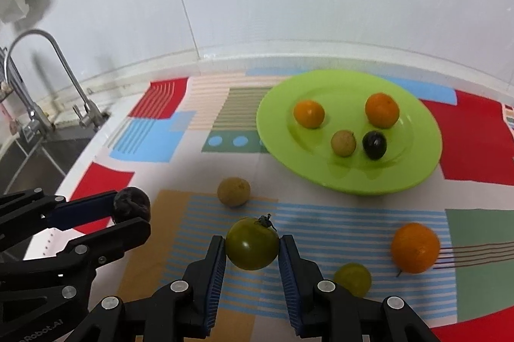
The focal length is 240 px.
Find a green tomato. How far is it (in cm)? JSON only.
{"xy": [252, 248], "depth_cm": 11.0}
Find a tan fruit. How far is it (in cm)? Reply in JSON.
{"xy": [234, 191], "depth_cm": 19.8}
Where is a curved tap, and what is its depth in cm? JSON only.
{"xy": [68, 72], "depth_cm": 29.5}
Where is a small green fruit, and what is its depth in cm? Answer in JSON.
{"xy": [352, 278], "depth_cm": 13.6}
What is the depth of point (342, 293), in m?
0.073
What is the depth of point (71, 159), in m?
0.378
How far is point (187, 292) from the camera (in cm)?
7.5
